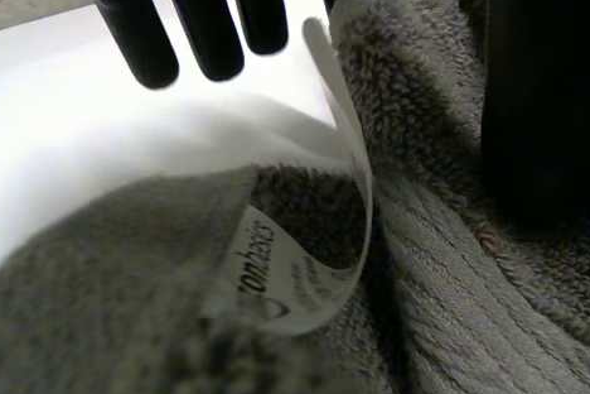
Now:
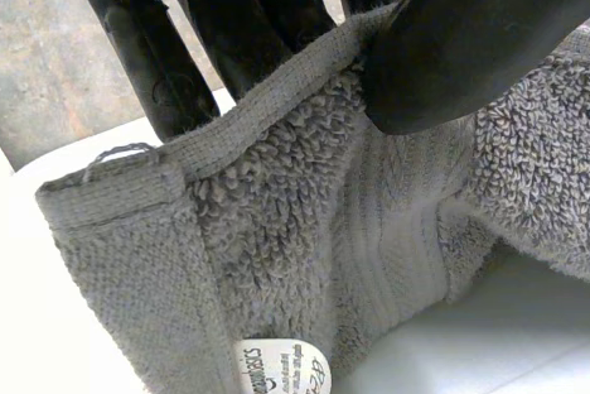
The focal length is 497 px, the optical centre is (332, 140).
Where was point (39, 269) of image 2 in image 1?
out of view
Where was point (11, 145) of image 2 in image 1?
out of view
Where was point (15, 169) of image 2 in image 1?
out of view
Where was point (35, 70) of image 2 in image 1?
out of view
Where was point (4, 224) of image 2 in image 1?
out of view
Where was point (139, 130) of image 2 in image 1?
out of view
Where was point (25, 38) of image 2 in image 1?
out of view
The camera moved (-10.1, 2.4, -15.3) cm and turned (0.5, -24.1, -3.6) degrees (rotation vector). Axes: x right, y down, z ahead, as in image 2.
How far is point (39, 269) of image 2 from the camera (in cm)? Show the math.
Match in image 1: out of view, so can't triangulate
Estimated depth ≈ 35.4 cm
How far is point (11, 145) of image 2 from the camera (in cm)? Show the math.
Match in image 1: out of view, so can't triangulate
Estimated depth ≈ 59.9 cm
